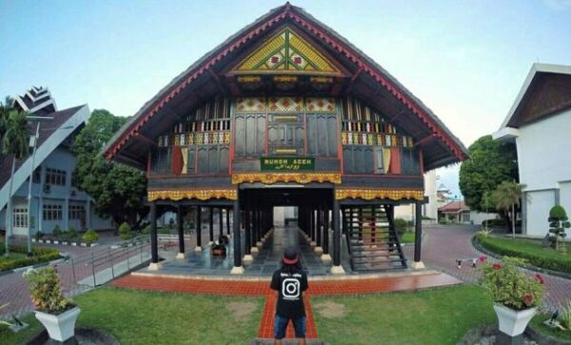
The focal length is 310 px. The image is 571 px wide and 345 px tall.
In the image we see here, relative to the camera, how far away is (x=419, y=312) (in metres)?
8.21

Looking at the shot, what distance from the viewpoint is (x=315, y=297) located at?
9422mm

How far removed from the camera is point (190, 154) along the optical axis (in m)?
12.6

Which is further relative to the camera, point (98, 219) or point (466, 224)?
point (466, 224)

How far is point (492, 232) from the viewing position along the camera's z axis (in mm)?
33781

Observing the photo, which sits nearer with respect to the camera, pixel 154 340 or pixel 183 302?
pixel 154 340

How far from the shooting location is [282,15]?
10977 mm

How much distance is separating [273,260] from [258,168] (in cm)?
541

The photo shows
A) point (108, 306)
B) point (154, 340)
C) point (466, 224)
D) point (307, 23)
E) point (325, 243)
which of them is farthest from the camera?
point (466, 224)

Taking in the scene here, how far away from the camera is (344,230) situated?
13.9m

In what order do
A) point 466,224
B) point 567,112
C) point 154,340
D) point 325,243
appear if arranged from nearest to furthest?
1. point 154,340
2. point 325,243
3. point 567,112
4. point 466,224

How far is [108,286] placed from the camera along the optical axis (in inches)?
429

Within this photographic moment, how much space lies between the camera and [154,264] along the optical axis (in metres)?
13.0

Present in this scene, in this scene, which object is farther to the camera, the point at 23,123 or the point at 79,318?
the point at 23,123

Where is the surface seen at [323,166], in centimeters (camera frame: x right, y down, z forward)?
(144, -24, 1194)

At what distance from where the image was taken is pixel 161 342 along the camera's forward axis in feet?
21.5

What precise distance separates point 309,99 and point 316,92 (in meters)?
0.37

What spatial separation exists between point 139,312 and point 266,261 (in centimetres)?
707

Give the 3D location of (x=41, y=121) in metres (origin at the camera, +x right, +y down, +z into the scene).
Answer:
(-25.58, -5.33, 32.59)

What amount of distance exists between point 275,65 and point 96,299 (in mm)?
9724

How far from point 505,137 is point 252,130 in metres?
25.6

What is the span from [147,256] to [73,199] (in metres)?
24.5

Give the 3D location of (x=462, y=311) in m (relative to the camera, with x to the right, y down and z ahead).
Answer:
(4.67, 3.66, 8.23)
